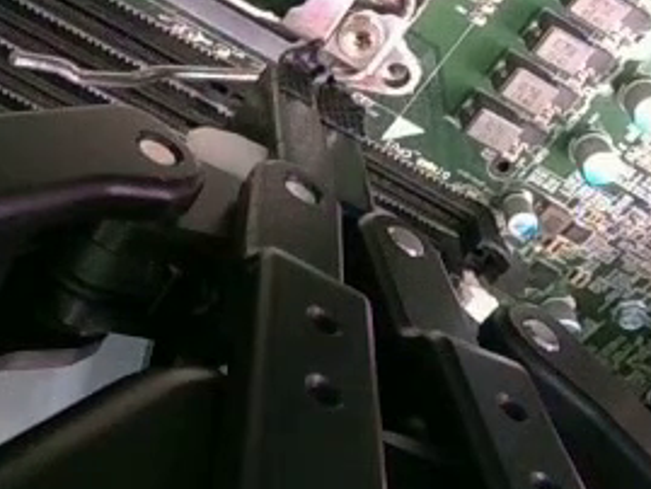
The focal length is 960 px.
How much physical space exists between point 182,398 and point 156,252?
0.083 ft

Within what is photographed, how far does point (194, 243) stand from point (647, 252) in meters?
0.143

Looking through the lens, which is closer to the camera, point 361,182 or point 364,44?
point 361,182

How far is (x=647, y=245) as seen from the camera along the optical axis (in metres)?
0.222

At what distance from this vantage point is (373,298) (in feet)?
0.380

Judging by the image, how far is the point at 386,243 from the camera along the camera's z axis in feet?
0.409

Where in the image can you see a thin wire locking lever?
[119,76]

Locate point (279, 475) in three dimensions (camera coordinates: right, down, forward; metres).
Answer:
(-0.004, 0.017, 0.073)

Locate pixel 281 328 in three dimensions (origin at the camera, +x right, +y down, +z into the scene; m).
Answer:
(-0.004, 0.008, 0.090)

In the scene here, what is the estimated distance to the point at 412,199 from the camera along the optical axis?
21.0cm

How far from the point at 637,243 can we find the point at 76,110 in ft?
0.494

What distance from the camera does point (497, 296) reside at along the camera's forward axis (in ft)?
0.687

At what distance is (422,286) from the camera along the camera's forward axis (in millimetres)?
119

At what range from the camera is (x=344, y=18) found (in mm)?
181

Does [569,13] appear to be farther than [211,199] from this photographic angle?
Yes

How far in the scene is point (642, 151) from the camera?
0.207m
